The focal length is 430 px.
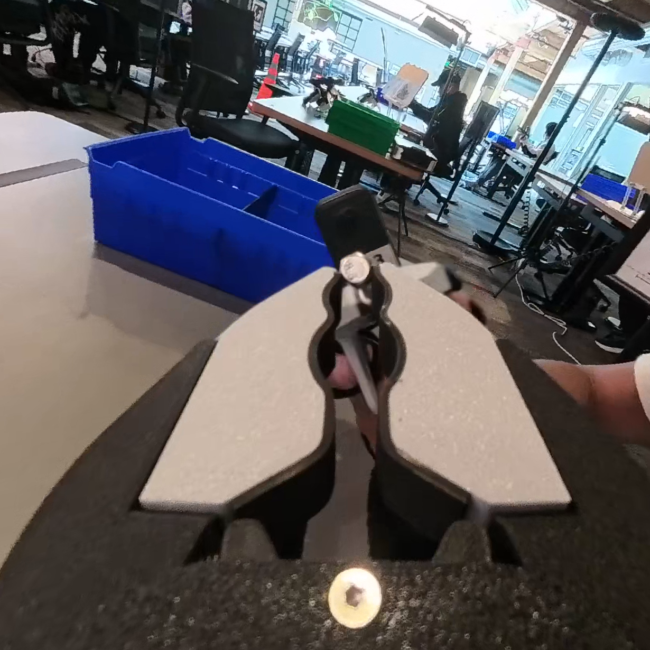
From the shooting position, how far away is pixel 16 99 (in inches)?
108.59

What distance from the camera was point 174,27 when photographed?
4121 mm

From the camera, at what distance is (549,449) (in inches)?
2.71

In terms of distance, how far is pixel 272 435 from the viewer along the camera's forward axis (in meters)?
0.075

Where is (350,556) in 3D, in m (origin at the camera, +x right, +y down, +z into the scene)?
(0.019, 0.149, 0.286)

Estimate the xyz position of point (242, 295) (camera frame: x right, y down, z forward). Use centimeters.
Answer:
(-8.9, -3.6, 48.5)

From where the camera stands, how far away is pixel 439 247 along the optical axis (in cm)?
336.7

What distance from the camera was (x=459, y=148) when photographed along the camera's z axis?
12.083 ft

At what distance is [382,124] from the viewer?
5.413ft

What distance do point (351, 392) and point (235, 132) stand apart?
2.221m

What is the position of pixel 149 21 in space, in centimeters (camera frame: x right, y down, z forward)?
(-123.8, -218.8, 305.9)

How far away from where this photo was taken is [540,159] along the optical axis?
3.463 metres

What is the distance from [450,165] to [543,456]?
4202mm

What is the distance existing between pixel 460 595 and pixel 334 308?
73mm

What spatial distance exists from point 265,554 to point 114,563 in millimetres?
20

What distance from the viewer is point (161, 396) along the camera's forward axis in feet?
0.277
